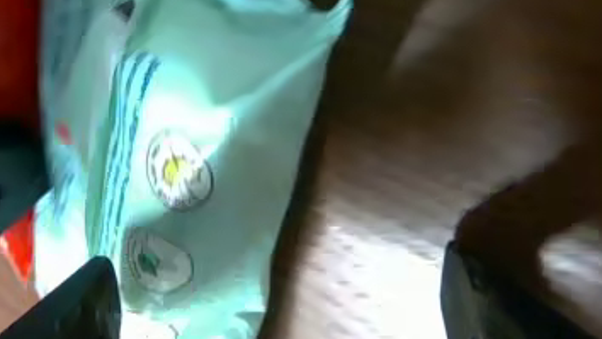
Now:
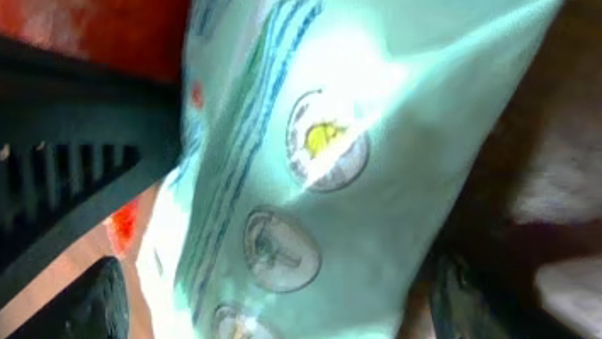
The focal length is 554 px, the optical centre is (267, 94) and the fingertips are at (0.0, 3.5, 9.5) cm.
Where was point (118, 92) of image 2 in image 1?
out of view
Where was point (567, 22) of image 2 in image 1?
[351, 40]
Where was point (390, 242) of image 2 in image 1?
[247, 235]
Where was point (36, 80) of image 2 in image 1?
out of view
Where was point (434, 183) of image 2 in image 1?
[271, 187]
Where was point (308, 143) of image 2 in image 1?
[165, 175]
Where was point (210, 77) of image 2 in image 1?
[74, 118]
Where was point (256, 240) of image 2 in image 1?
[138, 258]
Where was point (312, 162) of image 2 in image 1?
[170, 189]
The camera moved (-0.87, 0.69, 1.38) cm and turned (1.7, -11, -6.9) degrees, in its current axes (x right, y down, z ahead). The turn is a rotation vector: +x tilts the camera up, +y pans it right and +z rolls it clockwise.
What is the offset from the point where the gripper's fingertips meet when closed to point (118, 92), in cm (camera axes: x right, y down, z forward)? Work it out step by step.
Same point in image 1: out of view, so can't triangulate
Estimated depth ~ 10.4 cm
Right of the camera = (x - centre x) * depth / focal length = (118 - 267) * 10.4 / 554 = -2.8 cm
Down from the camera = (y - centre y) * depth / focal length = (92 - 94) * 10.4 / 554 = 0.0 cm
From the fingertips = (right, down, depth) - fingertips = (-2.8, 0.0, 10.4) - (0.0, 3.5, 9.5) = (-2.8, -3.5, 0.9) cm
Would closing now pinch that exact spot? no
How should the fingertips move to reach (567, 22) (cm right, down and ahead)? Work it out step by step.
Same point in image 1: (351, 40)
Lens distortion: small
Without the rotation = (351, 40) rotated by (-1.7, 11, 6.9) degrees = (469, 72)
Parallax in x = 469 - 567 = -98 px
Pixels from centre = 469 - 267 = 202 px
Depth = (focal length * move right - pixels from centre * move ahead) / parallax = (554 * (-0.87) - 202 * 1.38) / (-98) = (-481.98 - 278.76) / (-98) = -760.74 / (-98) = 7.8 cm
Right of the camera = (x - centre x) * depth / focal length = (567 - 267) * 7.8 / 554 = 4.2 cm
Down from the camera = (y - centre y) * depth / focal length = (22 - 94) * 7.8 / 554 = -1.0 cm
From the fingertips = (right, down, depth) - fingertips = (4.2, -1.0, 7.8) - (0.0, 3.5, 9.5) = (4.2, -4.5, -1.7) cm
Would closing now pinch that exact spot? no
